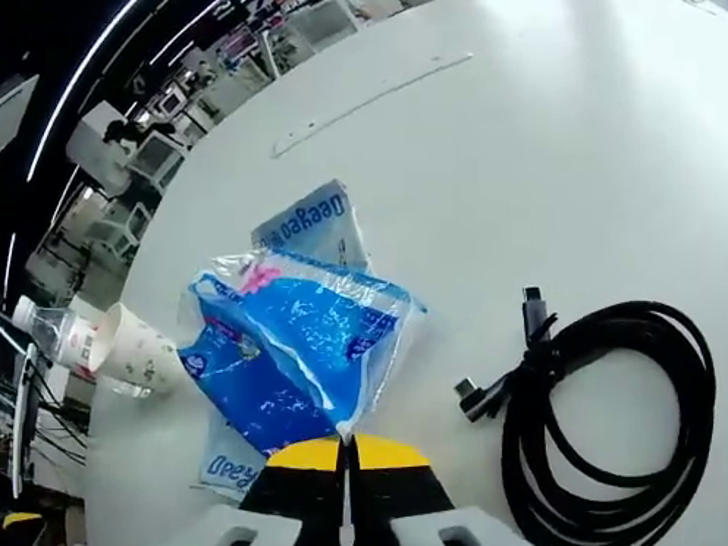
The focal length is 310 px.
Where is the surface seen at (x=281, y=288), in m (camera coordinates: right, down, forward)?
(-0.045, 0.008, 0.165)

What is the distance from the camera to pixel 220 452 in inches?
6.25

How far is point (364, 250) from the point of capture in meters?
0.190

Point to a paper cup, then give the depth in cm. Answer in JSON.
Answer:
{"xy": [134, 352], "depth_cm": 19.5}

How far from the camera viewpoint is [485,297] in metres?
0.151

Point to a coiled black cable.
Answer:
[603, 424]

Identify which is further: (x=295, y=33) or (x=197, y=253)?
(x=295, y=33)

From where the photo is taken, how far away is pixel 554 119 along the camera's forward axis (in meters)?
0.188

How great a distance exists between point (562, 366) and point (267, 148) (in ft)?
1.493

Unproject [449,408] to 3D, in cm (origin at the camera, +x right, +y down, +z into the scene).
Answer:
(4.0, 6.1, 12.9)

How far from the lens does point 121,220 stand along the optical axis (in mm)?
2335

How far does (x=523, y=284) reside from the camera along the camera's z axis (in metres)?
0.143

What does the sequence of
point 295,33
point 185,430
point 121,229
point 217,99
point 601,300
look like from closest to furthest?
point 601,300 → point 185,430 → point 295,33 → point 121,229 → point 217,99

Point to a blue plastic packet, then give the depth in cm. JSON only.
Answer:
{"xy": [294, 338], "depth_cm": 13.4}

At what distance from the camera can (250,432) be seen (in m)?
0.131

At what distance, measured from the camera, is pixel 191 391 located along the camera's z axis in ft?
0.735

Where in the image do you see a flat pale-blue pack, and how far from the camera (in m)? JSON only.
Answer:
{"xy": [313, 223], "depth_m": 0.226}

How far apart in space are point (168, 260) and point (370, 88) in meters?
0.393

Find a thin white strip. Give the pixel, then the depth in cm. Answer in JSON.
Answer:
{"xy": [369, 100], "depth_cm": 34.8}

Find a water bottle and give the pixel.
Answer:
(57,335)

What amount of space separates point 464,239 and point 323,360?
0.353ft

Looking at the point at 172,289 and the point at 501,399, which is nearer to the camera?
the point at 501,399

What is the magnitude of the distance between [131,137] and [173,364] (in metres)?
3.262
